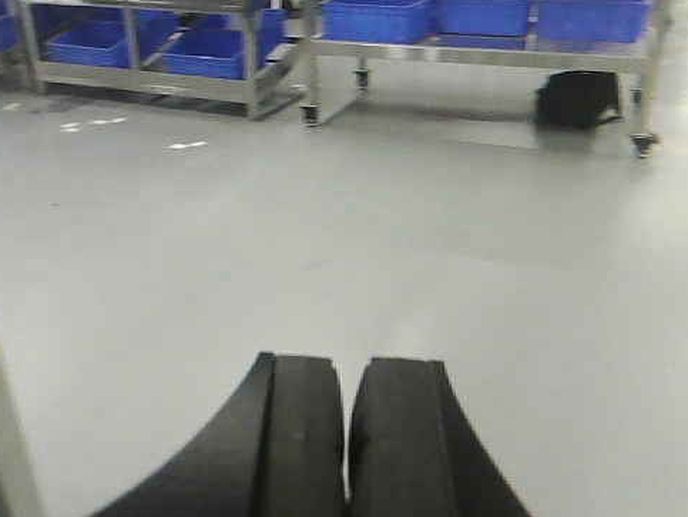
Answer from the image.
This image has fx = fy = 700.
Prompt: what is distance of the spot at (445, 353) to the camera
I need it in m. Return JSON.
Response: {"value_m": 1.67}

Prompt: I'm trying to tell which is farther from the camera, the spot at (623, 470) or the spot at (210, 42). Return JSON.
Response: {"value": "spot at (210, 42)"}

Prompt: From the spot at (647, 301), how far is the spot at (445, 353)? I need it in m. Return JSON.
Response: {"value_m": 0.60}

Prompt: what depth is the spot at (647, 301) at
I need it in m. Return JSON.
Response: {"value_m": 1.87}

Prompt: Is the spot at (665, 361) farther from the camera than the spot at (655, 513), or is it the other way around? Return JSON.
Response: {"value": "spot at (665, 361)"}

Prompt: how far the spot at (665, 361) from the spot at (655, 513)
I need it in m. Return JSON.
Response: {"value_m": 0.47}

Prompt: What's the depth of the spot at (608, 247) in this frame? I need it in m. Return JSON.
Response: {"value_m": 2.13}

